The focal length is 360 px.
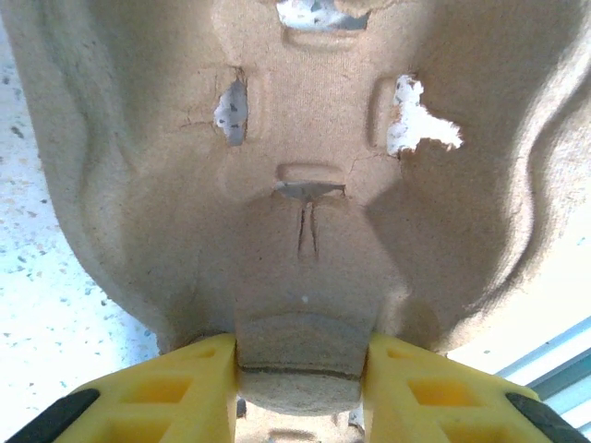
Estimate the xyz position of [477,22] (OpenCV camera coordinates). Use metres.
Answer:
(0.039, -0.043, 0.077)

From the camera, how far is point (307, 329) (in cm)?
8.1

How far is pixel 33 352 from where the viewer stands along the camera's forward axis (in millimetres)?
142

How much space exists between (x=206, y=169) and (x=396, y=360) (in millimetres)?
67

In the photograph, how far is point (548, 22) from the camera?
0.214 feet

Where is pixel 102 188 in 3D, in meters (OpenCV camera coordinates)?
(-0.041, -0.007, 0.076)

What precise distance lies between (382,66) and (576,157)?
5.4 centimetres

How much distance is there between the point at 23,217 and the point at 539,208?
151 mm

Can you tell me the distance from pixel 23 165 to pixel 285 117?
3.41 inches

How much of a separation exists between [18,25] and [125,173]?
0.031m

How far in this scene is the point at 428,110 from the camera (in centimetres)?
9.8

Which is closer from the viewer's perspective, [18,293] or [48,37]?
[48,37]

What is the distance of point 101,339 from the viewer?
0.458 ft

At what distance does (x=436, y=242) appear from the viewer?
0.090 m

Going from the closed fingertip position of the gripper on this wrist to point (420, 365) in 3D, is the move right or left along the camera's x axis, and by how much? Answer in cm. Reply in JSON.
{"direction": "right", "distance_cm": 2.4}

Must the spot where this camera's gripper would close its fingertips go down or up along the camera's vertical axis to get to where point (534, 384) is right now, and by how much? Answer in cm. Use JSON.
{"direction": "down", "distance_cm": 3.4}

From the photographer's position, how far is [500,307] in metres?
0.077

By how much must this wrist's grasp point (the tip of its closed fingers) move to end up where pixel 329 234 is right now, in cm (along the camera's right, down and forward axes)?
(0.7, -3.1, 0.0)

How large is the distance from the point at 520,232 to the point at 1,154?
14.9 cm

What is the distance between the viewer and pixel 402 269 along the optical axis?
0.089m

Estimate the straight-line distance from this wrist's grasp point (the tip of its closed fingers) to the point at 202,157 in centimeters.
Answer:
5.8

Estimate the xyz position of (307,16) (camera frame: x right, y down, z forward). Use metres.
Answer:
(0.003, -0.058, 0.100)

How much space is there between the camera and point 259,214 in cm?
10.2

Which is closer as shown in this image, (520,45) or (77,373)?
(520,45)

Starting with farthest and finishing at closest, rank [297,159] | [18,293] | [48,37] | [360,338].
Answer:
[18,293], [297,159], [360,338], [48,37]

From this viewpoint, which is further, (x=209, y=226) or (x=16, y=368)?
(x=16, y=368)

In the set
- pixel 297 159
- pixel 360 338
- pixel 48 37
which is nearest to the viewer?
pixel 48 37
